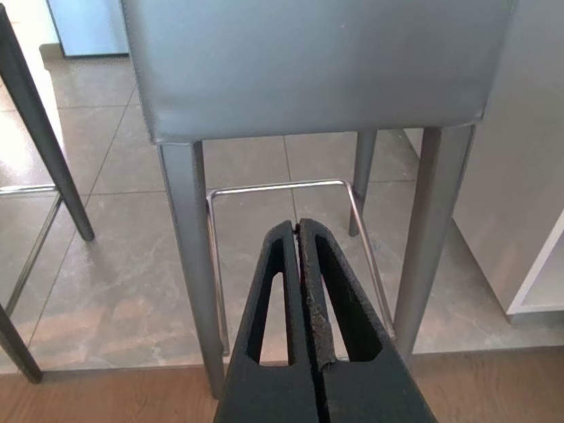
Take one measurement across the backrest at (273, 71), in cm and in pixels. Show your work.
True size ≈ 37.1 cm
Endpoints: (135, 71), (495, 71)
Apparent size = 495 - 135 = 360 px
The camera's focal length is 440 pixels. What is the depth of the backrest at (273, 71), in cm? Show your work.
Distance = focal length × true size / apparent size = 440 × 37.1 / 360 = 45.3 cm
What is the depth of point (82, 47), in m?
2.133
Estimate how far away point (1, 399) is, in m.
0.845
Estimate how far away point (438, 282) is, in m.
1.028
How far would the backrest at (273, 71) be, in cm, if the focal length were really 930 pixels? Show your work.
Distance = focal length × true size / apparent size = 930 × 37.1 / 360 = 95.8 cm
